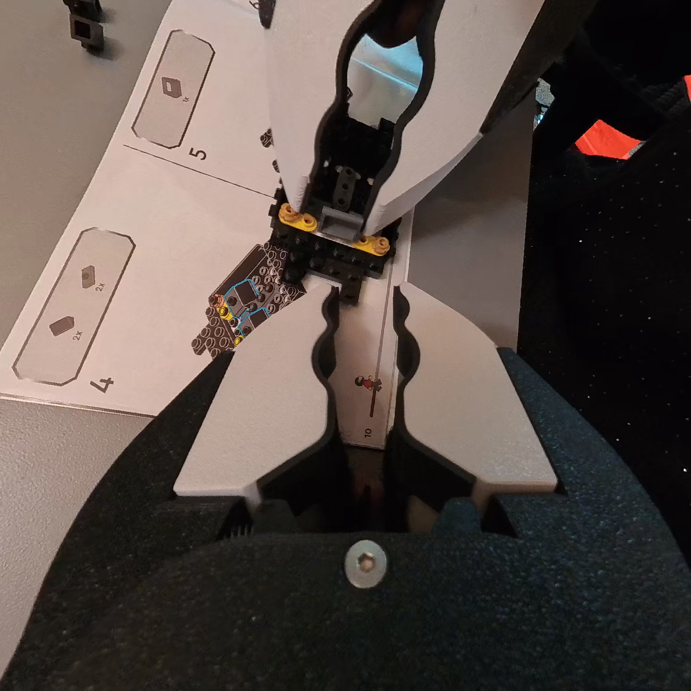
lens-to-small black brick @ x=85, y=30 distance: 14cm
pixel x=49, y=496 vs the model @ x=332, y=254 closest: pixel x=49, y=496
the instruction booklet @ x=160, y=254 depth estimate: 14cm
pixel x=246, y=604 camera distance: 5cm
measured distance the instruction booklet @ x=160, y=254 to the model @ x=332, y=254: 6cm
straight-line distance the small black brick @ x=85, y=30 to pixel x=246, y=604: 20cm
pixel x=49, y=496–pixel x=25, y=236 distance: 8cm
